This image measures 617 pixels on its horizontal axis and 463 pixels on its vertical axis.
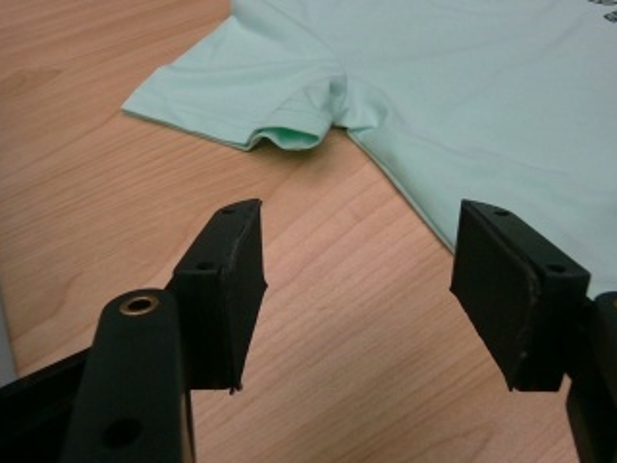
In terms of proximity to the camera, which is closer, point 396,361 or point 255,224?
point 255,224

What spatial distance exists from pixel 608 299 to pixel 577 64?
0.230 metres

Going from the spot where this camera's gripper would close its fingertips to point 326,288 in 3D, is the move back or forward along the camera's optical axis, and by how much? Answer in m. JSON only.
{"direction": "forward", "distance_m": 0.052}

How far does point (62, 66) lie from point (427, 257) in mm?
251

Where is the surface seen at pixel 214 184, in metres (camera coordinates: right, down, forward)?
(-0.044, -0.022, 0.199)

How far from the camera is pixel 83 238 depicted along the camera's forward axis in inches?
7.28

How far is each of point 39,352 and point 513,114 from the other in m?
0.240

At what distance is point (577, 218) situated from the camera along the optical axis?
175 millimetres

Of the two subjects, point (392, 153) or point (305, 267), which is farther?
point (392, 153)

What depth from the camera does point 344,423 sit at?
0.134 meters

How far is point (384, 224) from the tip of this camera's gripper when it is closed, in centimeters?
7.1

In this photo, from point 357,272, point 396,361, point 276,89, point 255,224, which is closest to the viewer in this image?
point 255,224

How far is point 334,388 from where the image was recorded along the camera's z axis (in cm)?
14.1

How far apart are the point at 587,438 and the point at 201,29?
30.0 cm

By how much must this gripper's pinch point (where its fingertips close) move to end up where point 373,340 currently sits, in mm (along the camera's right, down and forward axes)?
(9, 37, 38)

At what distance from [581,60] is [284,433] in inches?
10.31

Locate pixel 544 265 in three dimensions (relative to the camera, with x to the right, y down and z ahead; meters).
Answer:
(0.043, 0.006, 0.074)

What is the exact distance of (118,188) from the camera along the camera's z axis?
0.201 meters

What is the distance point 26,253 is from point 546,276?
0.642 ft

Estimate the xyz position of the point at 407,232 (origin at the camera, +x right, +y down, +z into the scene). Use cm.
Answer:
(4.2, 0.0, 17.6)

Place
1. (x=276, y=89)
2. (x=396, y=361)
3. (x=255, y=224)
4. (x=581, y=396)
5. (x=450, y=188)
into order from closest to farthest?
(x=581, y=396) < (x=255, y=224) < (x=396, y=361) < (x=450, y=188) < (x=276, y=89)

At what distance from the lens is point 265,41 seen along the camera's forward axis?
10.67 inches

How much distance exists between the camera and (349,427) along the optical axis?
0.437 feet

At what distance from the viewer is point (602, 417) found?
0.206 ft

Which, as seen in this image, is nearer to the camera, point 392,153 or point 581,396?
point 581,396

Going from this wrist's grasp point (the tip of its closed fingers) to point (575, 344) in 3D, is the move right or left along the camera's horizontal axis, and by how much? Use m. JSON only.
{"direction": "right", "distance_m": 0.032}

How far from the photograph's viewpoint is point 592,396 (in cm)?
6.6
